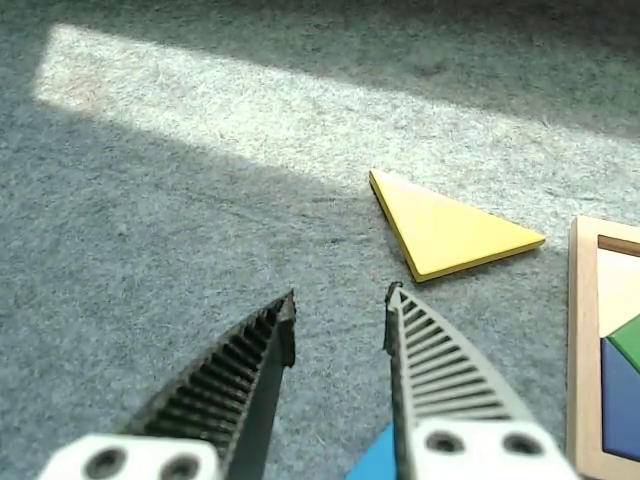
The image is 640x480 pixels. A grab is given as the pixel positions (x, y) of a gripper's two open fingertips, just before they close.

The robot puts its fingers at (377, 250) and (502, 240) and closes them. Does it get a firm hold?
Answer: No

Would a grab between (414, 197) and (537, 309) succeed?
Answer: No

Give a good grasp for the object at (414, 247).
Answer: [[409, 301], [458, 194]]

